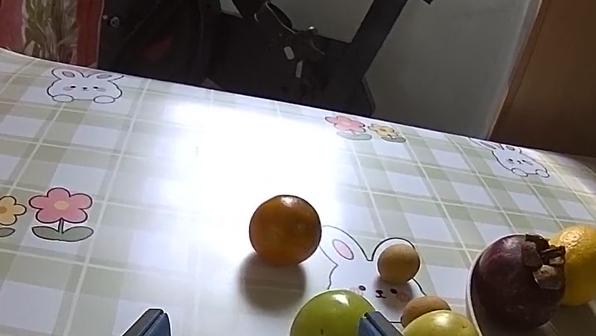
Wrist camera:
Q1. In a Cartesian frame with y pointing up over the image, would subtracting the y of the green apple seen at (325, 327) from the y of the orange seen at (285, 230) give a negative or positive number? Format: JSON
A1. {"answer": "positive"}

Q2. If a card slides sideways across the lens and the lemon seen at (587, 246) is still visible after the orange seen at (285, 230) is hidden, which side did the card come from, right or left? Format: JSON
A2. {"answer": "left"}

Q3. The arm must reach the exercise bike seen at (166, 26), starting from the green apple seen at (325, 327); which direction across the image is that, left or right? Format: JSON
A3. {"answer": "left"}

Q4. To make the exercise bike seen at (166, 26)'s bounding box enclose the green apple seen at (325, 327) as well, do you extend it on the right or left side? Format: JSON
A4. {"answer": "right"}

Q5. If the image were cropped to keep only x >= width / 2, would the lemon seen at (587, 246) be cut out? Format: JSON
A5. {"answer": "no"}

